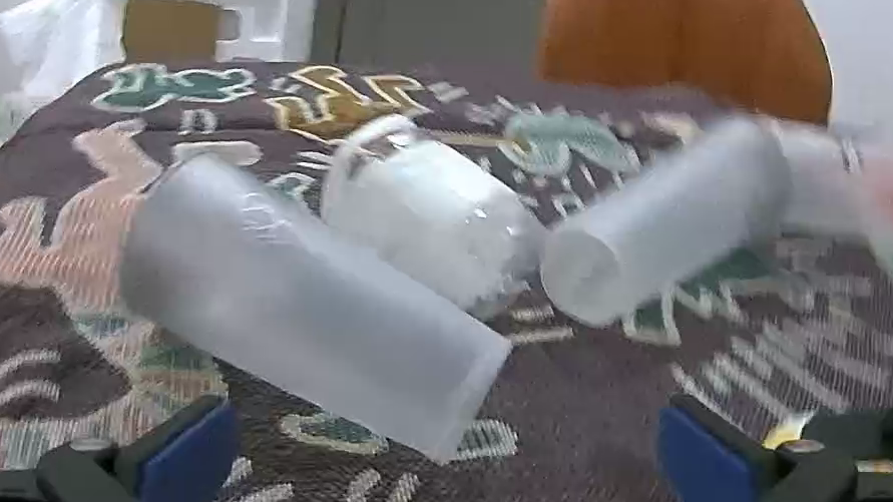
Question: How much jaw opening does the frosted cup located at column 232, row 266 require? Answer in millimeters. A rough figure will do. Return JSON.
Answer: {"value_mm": 65}

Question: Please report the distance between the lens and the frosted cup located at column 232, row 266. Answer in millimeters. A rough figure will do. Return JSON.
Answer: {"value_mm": 279}

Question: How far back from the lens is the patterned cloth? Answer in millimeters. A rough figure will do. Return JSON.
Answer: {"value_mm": 287}

